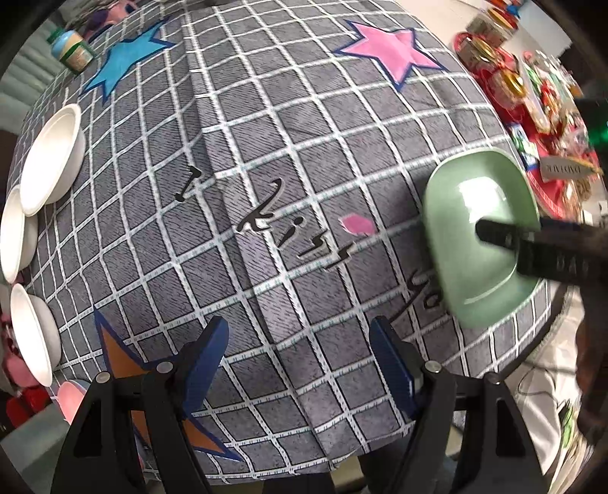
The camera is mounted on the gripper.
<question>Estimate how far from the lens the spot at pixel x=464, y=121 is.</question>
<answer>Close to 14.9cm.</answer>
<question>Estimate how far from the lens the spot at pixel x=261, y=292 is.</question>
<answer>Close to 14.9cm.</answer>
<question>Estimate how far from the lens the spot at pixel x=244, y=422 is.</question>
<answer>Close to 15.4cm.</answer>
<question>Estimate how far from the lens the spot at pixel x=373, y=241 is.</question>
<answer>Close to 15.1cm.</answer>
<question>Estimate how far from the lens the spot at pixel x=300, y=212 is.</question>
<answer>Close to 14.9cm.</answer>
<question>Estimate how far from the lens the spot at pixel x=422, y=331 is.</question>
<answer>Close to 15.4cm.</answer>
